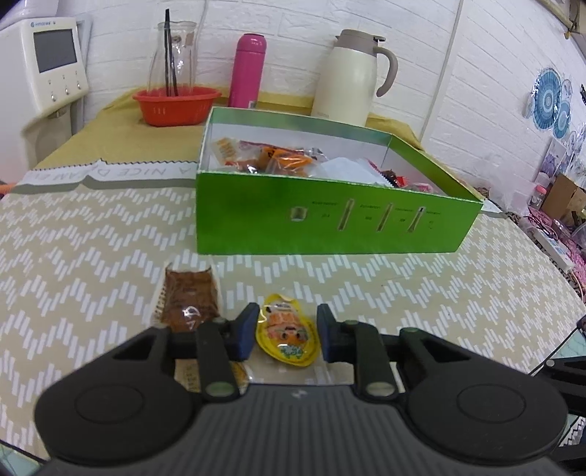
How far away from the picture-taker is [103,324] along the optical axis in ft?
0.43

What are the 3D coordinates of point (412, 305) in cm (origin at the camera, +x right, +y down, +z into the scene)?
(8.9, 5.0, 20.5)

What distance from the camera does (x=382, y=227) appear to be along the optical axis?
22.6 cm

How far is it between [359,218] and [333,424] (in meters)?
0.18

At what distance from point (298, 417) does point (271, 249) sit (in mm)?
168

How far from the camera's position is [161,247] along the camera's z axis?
0.20 metres

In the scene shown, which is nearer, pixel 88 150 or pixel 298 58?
pixel 88 150

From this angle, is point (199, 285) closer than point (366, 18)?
Yes

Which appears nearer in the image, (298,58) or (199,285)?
(199,285)

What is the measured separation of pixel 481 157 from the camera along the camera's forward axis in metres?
0.85

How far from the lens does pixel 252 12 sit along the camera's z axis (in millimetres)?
446

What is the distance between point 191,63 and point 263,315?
0.52 m

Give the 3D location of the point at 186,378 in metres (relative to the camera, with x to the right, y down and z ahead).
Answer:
(-0.060, 0.070, 0.119)

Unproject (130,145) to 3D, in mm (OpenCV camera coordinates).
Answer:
(-265, -151, 341)

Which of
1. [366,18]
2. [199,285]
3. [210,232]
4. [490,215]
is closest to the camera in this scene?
[199,285]

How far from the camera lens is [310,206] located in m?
0.20

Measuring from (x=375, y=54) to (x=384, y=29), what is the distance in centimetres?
15.3

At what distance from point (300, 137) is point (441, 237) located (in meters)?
0.23

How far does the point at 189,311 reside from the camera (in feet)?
0.44

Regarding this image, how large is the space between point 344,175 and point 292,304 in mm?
129

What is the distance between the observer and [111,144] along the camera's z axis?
0.33 m

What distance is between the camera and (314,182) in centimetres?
18.2

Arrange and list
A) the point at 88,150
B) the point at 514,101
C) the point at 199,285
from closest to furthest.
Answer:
the point at 199,285 → the point at 88,150 → the point at 514,101
